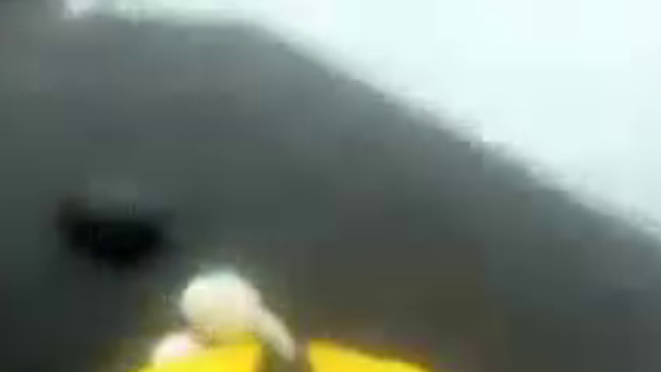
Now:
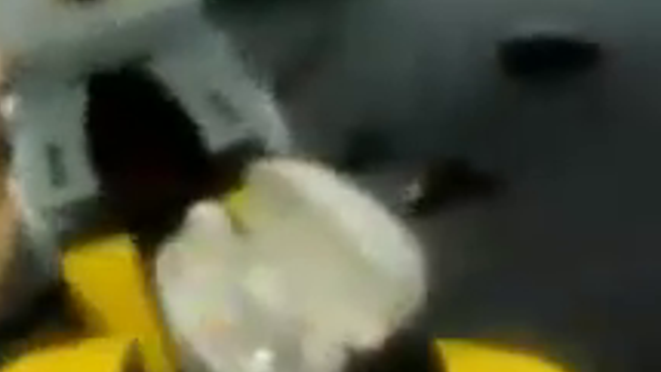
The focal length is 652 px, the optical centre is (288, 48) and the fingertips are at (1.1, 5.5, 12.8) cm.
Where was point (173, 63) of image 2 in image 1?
out of view
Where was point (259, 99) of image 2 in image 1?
out of view
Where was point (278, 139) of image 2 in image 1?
out of view
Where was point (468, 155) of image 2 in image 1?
out of view
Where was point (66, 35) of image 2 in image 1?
out of view
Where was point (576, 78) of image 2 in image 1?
[137, 267]
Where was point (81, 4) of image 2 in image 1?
out of view
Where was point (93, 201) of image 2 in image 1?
out of view
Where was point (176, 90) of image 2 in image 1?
out of view
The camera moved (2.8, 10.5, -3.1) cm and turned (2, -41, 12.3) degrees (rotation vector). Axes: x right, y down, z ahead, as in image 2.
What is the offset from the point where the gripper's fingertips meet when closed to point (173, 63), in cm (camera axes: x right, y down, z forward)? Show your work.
Match in image 1: out of view, so can't triangulate
Depth ≈ 23.8 cm
Right of the camera = (x - centre x) · depth / focal length = (173 - 288) · 23.8 / 652 = -4.2 cm
Down from the camera = (y - centre y) · depth / focal length = (63 - 48) · 23.8 / 652 = 0.5 cm
From the fingertips = (right, down, depth) - fingertips = (-4.2, 0.5, 23.8) - (1.1, 5.5, 12.8) = (-5.3, -5.0, 11.0) cm
Between the fingers? no
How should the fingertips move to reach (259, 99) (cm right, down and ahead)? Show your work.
Match in image 1: out of view, so can't triangulate
Depth ≈ 22.4 cm
Right of the camera = (x - centre x) · depth / focal length = (259 - 288) · 22.4 / 652 = -1.0 cm
Down from the camera = (y - centre y) · depth / focal length = (99 - 48) · 22.4 / 652 = 1.8 cm
From the fingertips = (right, down, depth) - fingertips = (-1.0, 1.8, 22.4) - (1.1, 5.5, 12.8) = (-2.1, -3.7, 9.6) cm
Between the fingers? no
